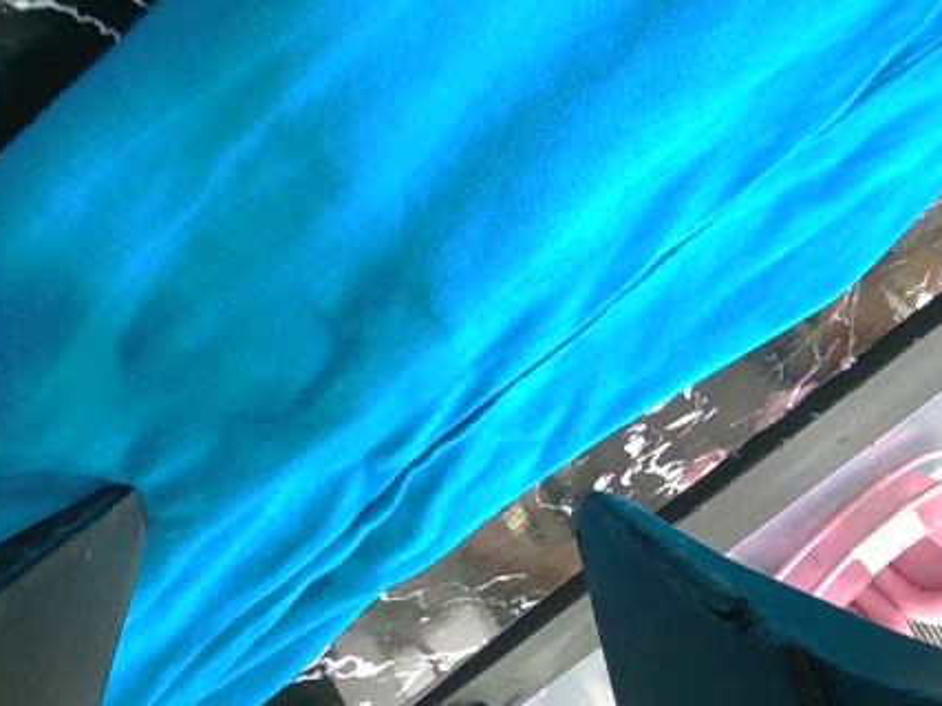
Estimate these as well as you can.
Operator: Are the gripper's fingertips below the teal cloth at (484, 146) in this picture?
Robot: Yes.
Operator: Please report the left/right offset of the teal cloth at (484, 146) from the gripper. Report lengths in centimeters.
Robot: 1.9cm to the right.
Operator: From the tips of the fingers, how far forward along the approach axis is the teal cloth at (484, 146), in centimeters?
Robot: ~2.1cm.
